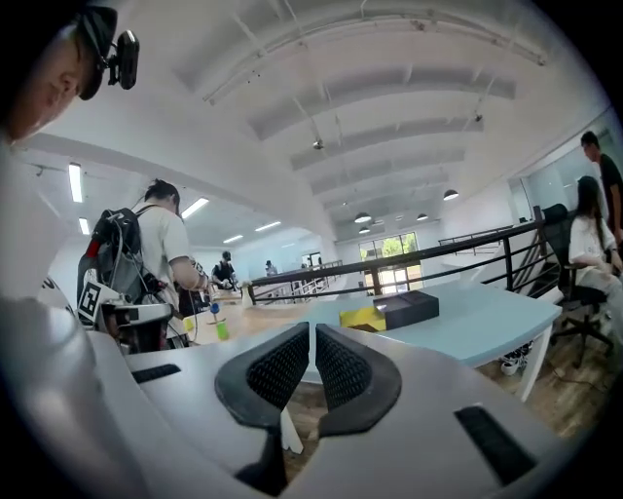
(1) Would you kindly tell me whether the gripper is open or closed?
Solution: The gripper is nearly closed, with only a narrow gap between the tips of its jaws.
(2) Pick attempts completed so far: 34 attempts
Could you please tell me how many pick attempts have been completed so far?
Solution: 34 attempts
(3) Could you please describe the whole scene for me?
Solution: This is a bright indoor space with a white curved ceiling, hanging lamps and dark railings. A black and yellow box rests on a light blue table in front of the gripper. Several people are around the room, including one wearing a backpack-like rig on the left and one seated on the right.
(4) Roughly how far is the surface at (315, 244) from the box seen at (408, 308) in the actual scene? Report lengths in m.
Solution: 5.0 meters
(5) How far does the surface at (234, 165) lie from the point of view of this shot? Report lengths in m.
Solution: 1.8 meters
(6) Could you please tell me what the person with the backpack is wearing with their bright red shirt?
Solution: The shirt is actually white rather than red, and it is worn with a black backpack-like rig.
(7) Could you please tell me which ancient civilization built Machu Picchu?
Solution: The Inca civilization
